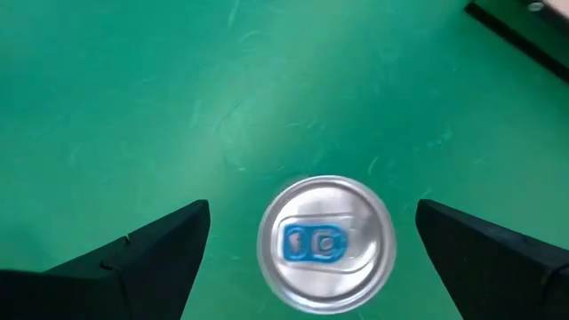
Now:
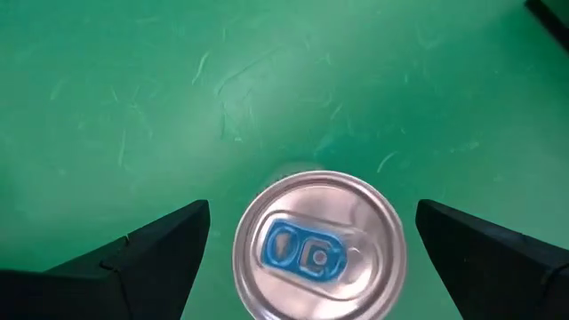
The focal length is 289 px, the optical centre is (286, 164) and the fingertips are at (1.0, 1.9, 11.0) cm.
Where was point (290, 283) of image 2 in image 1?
[309, 269]
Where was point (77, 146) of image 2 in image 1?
[97, 198]
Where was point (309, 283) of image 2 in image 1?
[324, 265]
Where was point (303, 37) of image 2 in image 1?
[280, 71]
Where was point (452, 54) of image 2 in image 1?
[412, 62]
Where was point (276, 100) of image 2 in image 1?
[268, 129]
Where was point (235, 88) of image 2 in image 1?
[230, 124]
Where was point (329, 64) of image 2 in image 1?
[307, 90]
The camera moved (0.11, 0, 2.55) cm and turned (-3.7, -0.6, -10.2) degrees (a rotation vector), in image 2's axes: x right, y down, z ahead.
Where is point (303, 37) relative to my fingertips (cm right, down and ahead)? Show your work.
In image 1: (280, 71)
Lens distortion: small
With the camera's turn undone = (280, 71) rotated by (3.7, 0.6, 10.2) degrees = (302, 51)
Parallax in y = 51 - 37 = 14 px
Pixels from centre = 51 - 164 = -113 px
Depth = (focal length * move down - pixels from centre * move ahead) / parallax = (289 * 0 - (-113) * 2.55) / 14 = (0 - (-288.15)) / 14 = 288.15 / 14 = 20.6 cm
Right of the camera = (x - centre x) * depth / focal length = (303 - 286) * 20.6 / 289 = 1.2 cm
Down from the camera = (y - centre y) * depth / focal length = (37 - 164) * 20.6 / 289 = -9.1 cm
Offset = (right, down, depth) - fingertips = (1.2, -9.1, 20.6) - (1.0, 1.9, 11.0) = (0.2, -11.0, 9.6) cm
Between the fingers? no
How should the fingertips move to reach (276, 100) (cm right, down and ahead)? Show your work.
In image 1: (268, 129)
Lens distortion: small
With the camera's turn undone = (268, 129) rotated by (3.7, 0.6, 10.2) degrees = (279, 108)
Parallax in y = 108 - 100 = 8 px, too small to triangulate
Depth by eye ~ 21.6 cm
Right of the camera = (x - centre x) * depth / focal length = (276 - 286) * 21.6 / 289 = -0.7 cm
Down from the camera = (y - centre y) * depth / focal length = (100 - 164) * 21.6 / 289 = -4.8 cm
Offset = (right, down, depth) - fingertips = (-0.7, -4.8, 21.6) - (1.0, 1.9, 11.0) = (-1.7, -6.7, 10.6) cm
Between the fingers? no
